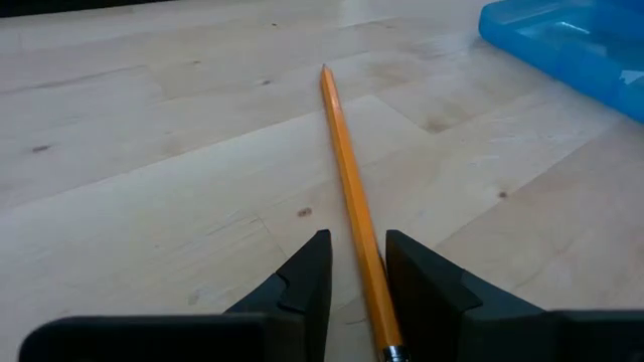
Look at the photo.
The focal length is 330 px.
tool tip to the orange pencil seen at (387,337), in tool frame
=> right by 0.007 meters, then down by 0.012 meters, then back by 0.029 meters
